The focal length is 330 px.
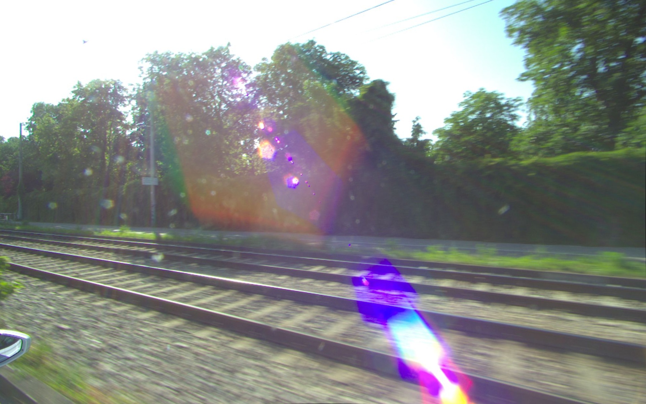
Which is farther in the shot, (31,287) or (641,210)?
(641,210)

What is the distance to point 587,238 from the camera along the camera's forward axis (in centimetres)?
1075

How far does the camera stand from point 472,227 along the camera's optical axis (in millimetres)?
12581

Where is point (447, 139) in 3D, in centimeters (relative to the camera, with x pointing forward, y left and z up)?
(2369, -893, 474)

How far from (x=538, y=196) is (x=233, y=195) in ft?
48.9

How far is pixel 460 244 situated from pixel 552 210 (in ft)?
10.3

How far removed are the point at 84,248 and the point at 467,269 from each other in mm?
13684

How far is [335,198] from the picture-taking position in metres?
15.6

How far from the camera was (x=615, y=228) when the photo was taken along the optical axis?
34.8ft

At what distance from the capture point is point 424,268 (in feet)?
26.4

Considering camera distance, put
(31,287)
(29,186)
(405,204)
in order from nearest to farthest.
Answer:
(31,287)
(405,204)
(29,186)

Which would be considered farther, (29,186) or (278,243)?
(29,186)

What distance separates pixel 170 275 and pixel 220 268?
1432 millimetres

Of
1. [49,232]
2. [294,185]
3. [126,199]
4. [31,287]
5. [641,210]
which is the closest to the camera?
[31,287]

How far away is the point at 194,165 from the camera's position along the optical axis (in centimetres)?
2225

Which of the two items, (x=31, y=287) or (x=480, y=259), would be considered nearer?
(x=31, y=287)

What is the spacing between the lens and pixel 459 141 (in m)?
21.4

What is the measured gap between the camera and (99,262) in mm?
9151

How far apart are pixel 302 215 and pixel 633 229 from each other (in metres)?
12.6

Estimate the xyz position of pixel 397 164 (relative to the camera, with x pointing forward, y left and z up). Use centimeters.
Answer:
(1408, -316, 178)

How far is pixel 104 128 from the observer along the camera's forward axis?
1333 inches

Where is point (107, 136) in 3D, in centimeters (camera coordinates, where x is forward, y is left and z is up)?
(3560, 2331, 746)

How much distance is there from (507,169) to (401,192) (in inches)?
156
